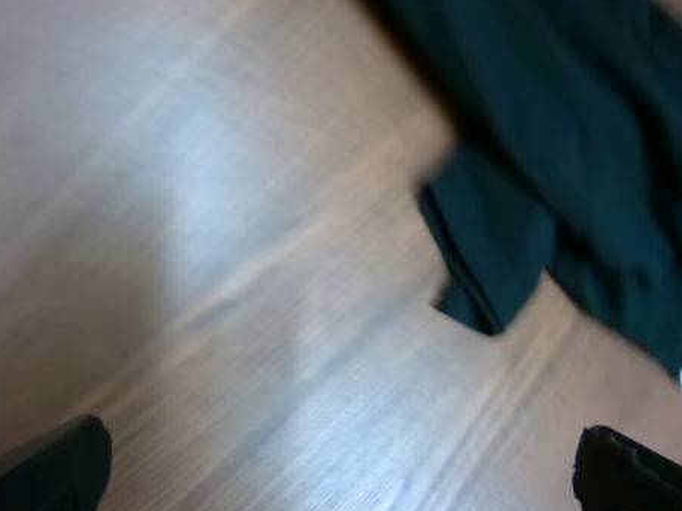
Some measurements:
The gap from the gripper tips to the black garment at (614,183) is around thirty-one centimetres.
